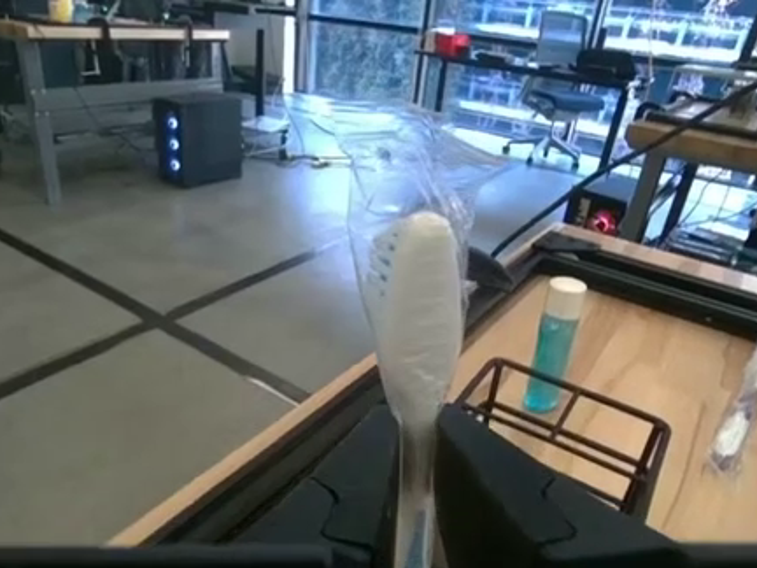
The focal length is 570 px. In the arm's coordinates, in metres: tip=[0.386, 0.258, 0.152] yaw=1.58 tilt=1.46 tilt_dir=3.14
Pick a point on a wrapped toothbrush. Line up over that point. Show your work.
Wrapped toothbrush: pixel (414, 333)
Spot straight below the gripper: (418, 419)
Offset right in the image ≈ -0.005 m
Offset up in the image ≈ -0.009 m, after correcting for the viewing angle (in raw pixels, the point is above the landing spot)
Image right, in the arm's axes = (cos(yaw), sin(yaw)) = (cos(1.58), sin(1.58)) = (-0.009, 1.000)
Image up, in the arm's axes = (-sin(yaw), cos(yaw)) = (-1.000, -0.009)
Move = offset right × image right + offset up × image up = -0.005 × (-0.009, 1.000) + (-0.009) × (-1.000, -0.009) = (0.009, -0.005) m
New position = tip + move = (0.386, 0.258) + (0.009, -0.005) = (0.395, 0.253) m
Length of the move = √(0.009² + (-0.005)²) = 0.010 m
Lined up before the move (within 0.02 m)? 0.010 < 0.02, so yes
